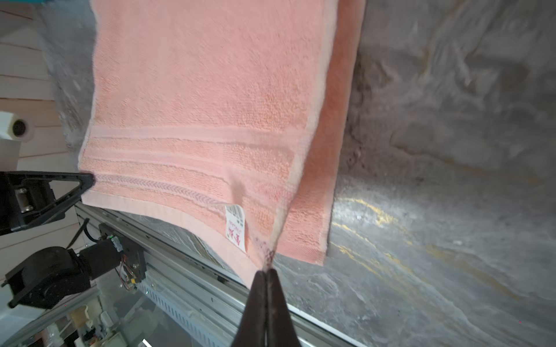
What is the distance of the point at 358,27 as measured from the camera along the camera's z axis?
0.401 ft

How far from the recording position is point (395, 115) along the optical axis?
4.80 inches

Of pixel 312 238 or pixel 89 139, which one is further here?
pixel 89 139

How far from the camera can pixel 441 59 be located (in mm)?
106

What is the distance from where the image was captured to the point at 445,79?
0.350 feet

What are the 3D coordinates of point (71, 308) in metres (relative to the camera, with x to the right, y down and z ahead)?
(-0.620, 0.417, 0.620)

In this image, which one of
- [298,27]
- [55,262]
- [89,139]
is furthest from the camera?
[55,262]

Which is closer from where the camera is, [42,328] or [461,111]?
[461,111]

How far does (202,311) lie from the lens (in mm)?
304

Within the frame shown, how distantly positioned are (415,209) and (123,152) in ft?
1.02

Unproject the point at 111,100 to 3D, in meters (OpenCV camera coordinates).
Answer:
(-0.205, -0.088, 0.260)

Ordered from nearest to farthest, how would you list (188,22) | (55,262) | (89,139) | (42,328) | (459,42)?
1. (459,42)
2. (188,22)
3. (89,139)
4. (55,262)
5. (42,328)

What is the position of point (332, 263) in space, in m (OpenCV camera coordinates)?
(0.058, 0.076, 0.167)

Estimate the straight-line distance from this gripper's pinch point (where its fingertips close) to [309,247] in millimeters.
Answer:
90

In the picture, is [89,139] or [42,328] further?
[42,328]

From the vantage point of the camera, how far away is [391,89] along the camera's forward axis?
12.0 centimetres

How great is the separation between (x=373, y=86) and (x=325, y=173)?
63 mm

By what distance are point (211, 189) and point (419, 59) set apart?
0.18 meters

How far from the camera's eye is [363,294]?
15.8cm

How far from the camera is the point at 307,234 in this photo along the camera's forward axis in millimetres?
171

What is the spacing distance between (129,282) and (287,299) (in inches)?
16.05

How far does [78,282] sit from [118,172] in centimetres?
24.7

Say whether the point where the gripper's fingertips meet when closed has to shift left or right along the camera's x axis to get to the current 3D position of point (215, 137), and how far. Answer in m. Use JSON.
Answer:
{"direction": "left", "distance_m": 0.042}

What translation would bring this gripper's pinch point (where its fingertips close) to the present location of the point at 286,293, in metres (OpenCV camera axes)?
(0.023, 0.070, 0.108)

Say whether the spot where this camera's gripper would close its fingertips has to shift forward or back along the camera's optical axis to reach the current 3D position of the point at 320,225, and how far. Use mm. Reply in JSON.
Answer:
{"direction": "forward", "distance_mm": 70}

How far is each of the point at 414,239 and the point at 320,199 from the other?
2.62 inches

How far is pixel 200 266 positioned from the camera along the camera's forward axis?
29.1 cm
